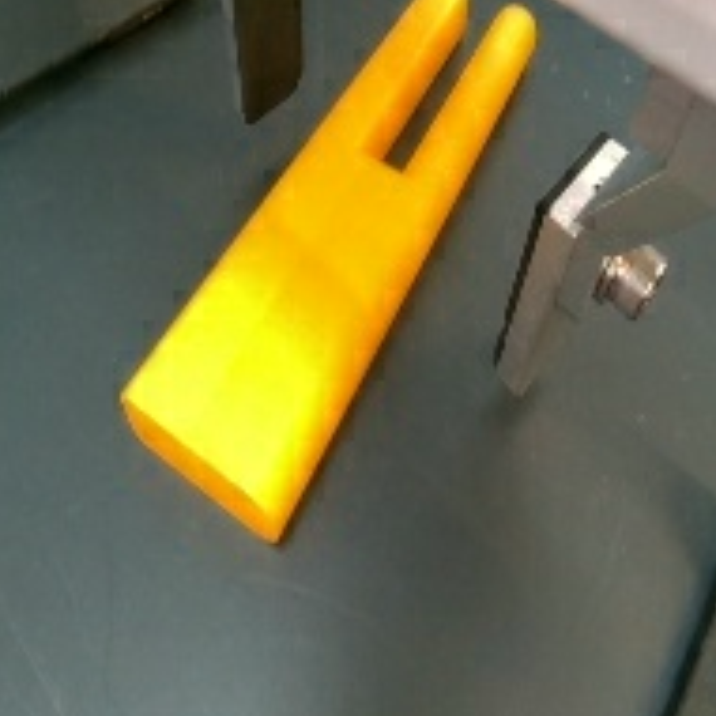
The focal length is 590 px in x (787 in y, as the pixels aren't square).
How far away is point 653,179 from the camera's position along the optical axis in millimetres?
93

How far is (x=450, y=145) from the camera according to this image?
0.16 metres

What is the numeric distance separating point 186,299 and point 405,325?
0.06 m

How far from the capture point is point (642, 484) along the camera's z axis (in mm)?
131

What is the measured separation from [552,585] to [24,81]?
18.2 cm

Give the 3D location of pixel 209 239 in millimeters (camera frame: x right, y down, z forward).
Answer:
(-41, -24, 160)

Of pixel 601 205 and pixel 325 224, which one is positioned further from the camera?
pixel 325 224

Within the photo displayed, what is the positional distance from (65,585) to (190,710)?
0.03 metres

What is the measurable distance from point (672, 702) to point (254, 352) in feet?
0.31

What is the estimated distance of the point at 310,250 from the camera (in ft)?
0.46

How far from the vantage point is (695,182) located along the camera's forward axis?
89 mm

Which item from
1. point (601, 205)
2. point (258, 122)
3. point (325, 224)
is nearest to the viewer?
point (601, 205)

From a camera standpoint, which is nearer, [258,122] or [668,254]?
[668,254]

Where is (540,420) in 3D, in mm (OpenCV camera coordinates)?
(42, 11, 138)

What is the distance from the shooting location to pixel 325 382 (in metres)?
0.12

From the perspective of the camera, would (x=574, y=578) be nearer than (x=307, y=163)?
Yes

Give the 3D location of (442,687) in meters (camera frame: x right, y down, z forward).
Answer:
(0.016, 0.046, 0.112)

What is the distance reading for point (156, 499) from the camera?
126 millimetres

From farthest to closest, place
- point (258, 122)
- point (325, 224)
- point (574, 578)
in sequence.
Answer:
point (258, 122) > point (325, 224) > point (574, 578)

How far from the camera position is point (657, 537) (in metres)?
0.13

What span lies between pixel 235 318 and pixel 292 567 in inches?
1.64

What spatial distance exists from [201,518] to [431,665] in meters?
0.05

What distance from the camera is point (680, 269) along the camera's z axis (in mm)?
160
